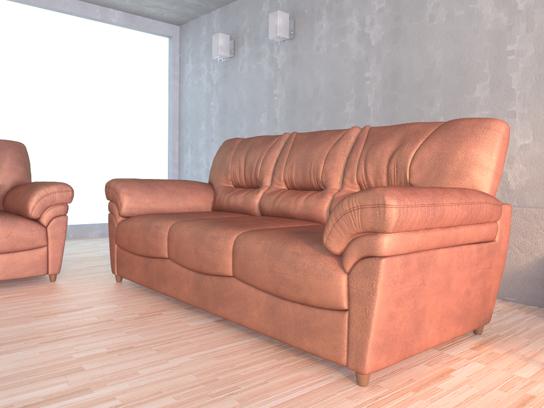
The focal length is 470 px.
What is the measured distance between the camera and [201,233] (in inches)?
86.0

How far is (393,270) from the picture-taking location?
1.48 metres

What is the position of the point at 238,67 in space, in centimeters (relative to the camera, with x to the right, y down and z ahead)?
(-34, -139, 480)

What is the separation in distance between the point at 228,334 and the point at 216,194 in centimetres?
133

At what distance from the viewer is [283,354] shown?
1.81 meters

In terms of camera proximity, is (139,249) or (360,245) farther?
(139,249)

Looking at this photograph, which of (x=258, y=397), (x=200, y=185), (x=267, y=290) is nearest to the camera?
(x=258, y=397)

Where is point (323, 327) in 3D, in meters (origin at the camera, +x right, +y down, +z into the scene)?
(0.18, 0.43, 1.62)

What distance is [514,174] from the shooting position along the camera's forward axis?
2803 mm

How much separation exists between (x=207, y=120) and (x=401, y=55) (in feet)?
8.18

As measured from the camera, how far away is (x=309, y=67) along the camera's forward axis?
4043 millimetres

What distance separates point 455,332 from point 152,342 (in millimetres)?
1209

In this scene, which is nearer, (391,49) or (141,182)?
(141,182)

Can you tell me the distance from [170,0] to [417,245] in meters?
4.25

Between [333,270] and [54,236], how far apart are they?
206 centimetres

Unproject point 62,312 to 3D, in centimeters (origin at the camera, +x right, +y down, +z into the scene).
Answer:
(-102, 53, 231)

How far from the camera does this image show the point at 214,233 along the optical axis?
6.96ft

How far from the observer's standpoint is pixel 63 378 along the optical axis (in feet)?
5.11

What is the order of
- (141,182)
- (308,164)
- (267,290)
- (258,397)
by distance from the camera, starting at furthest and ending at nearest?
1. (141,182)
2. (308,164)
3. (267,290)
4. (258,397)

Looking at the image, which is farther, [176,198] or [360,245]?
[176,198]

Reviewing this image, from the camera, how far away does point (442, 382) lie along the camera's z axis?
5.19 ft

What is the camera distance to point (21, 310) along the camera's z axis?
232 cm

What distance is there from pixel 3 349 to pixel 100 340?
35 cm
